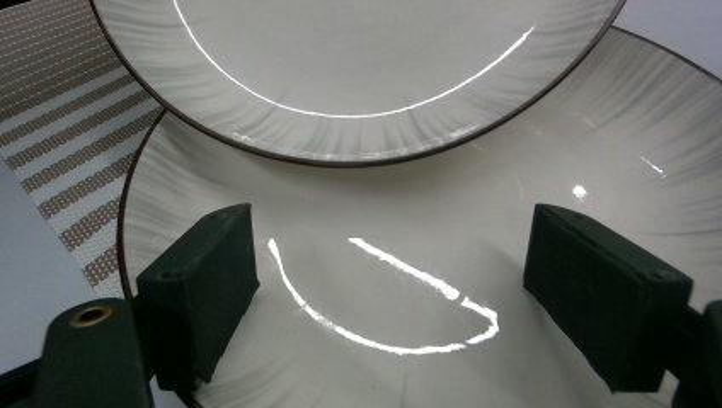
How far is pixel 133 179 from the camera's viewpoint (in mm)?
105

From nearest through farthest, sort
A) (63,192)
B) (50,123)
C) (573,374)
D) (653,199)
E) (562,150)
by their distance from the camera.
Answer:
(573,374) → (653,199) → (562,150) → (63,192) → (50,123)

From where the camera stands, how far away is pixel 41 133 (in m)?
0.186

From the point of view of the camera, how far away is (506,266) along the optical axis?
11.0 cm

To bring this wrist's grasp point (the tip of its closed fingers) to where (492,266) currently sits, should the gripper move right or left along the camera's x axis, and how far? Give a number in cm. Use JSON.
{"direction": "right", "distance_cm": 3.1}

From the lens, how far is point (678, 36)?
20.9 centimetres

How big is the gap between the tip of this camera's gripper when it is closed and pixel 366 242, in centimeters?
1.2

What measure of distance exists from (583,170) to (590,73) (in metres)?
0.043

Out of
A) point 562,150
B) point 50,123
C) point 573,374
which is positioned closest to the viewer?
point 573,374

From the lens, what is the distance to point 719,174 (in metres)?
0.105

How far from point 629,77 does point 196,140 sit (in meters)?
0.156

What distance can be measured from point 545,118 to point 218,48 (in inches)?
5.19

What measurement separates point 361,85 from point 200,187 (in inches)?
2.82

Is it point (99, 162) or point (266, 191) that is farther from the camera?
point (99, 162)

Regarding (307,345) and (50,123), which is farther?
(50,123)

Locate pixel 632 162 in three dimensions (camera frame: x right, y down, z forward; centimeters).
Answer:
(9.2, -1.4, 12.4)

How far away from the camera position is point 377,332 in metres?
0.101

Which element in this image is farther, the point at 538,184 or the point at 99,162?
the point at 99,162

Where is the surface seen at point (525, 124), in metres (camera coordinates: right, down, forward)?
(0.065, -0.031, 0.145)

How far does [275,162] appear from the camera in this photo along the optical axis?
0.462ft

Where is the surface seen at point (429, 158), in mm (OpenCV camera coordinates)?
(27, -17, 141)

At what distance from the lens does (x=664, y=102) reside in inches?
4.88

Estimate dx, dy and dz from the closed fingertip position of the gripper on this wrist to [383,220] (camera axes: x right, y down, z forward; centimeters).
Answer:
(-0.1, -0.1, 1.3)

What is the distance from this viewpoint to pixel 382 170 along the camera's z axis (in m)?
0.139

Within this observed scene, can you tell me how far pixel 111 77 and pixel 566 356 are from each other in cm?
25.8

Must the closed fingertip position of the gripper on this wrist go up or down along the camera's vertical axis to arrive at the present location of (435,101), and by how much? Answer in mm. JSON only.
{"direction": "up", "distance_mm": 46}
